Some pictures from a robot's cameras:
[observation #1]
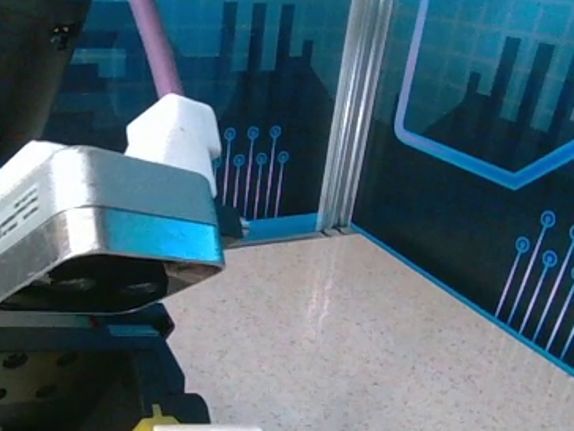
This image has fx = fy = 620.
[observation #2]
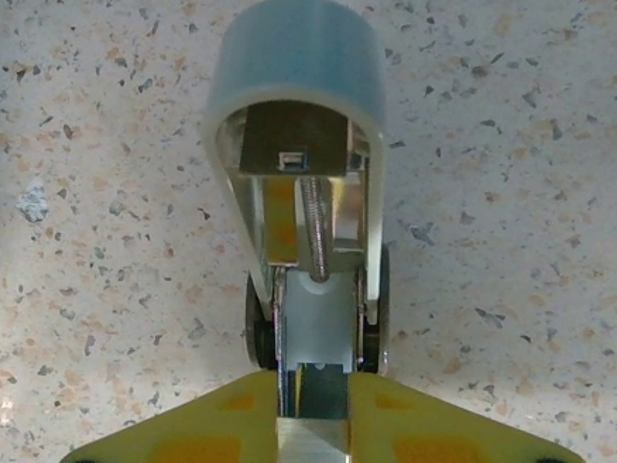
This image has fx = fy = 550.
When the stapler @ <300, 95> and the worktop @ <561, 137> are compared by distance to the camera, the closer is the stapler.
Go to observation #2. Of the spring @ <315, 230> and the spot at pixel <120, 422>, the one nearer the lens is the spring @ <315, 230>.
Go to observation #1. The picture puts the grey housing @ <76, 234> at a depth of 11.2cm.
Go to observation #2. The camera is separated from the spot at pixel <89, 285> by 13.4cm.
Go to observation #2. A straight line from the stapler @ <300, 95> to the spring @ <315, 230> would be 3.5cm long.
